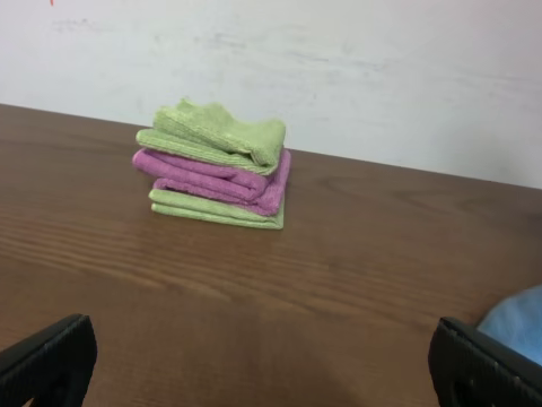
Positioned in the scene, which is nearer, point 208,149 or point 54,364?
point 54,364

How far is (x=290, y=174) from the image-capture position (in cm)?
54.7

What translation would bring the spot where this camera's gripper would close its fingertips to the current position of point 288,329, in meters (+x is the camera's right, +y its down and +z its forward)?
(0.018, 0.071, 0.211)

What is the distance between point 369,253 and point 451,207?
0.19m

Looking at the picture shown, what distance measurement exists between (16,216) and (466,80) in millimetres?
650

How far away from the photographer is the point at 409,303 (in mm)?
352

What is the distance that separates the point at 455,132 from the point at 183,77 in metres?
0.47

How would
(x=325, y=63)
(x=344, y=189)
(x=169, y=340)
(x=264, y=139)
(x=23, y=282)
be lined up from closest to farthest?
1. (x=169, y=340)
2. (x=23, y=282)
3. (x=264, y=139)
4. (x=344, y=189)
5. (x=325, y=63)

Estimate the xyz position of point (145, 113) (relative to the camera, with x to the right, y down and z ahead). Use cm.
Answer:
(-23.1, -16.5, 66.4)

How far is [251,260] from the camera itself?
0.37 metres

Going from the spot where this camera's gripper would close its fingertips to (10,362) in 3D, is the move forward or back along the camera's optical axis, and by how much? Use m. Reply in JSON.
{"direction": "back", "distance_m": 0.029}

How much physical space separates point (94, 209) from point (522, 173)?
676 mm

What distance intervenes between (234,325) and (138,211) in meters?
0.19

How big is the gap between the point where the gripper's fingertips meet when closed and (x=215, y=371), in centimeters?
19.5

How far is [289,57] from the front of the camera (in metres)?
0.60

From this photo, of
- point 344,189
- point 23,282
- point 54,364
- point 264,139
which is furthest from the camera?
point 344,189

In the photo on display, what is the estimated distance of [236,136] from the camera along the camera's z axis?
398 millimetres

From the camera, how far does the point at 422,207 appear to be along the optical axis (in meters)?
0.52

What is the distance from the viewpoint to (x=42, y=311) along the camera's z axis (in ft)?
0.94

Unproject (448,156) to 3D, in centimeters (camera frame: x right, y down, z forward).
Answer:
(30.7, -8.1, 64.0)

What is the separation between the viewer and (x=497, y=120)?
1.985 feet

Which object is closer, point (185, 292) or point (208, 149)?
point (185, 292)

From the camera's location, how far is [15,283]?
0.31 m

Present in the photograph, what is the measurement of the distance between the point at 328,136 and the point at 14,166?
48.1 centimetres

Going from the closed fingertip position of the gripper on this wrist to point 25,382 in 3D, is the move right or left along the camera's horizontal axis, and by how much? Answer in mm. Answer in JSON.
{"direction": "left", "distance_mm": 43}

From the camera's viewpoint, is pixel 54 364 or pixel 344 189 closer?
pixel 54 364

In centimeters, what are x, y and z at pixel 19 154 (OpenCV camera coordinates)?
(-35.0, -6.9, 49.6)
